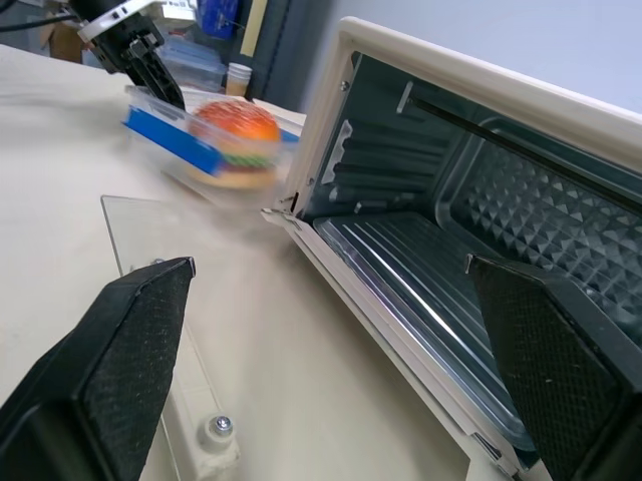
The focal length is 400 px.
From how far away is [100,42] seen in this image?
0.36m

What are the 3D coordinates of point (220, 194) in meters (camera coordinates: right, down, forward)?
(-0.095, -0.045, 0.393)

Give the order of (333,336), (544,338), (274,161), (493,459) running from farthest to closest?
(274,161) → (333,336) → (493,459) → (544,338)

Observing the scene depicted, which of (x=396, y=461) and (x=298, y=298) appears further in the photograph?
(x=298, y=298)

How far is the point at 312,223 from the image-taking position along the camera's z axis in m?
0.34

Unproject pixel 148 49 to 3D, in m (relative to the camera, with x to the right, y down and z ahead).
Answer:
(-0.158, -0.181, 0.371)

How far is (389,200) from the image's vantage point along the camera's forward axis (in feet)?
1.31

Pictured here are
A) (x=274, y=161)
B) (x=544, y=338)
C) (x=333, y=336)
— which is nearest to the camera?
(x=544, y=338)

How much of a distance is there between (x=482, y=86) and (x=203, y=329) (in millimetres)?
214

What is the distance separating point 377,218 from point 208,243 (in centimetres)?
16.1

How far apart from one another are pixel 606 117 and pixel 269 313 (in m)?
0.22

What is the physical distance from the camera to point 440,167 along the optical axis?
429mm

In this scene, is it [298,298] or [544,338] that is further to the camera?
[298,298]

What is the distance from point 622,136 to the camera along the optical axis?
0.512ft

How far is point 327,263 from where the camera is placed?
28.7 centimetres

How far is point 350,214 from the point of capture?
373 millimetres

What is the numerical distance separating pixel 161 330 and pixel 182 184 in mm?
326

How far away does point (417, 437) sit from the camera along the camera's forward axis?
23.6 centimetres

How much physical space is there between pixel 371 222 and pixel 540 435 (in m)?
0.30

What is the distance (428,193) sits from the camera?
43.8 centimetres

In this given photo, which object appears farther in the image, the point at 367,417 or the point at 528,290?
the point at 367,417

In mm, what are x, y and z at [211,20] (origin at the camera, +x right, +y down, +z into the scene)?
(-267, -562, 1003)

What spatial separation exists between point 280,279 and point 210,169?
0.389 ft
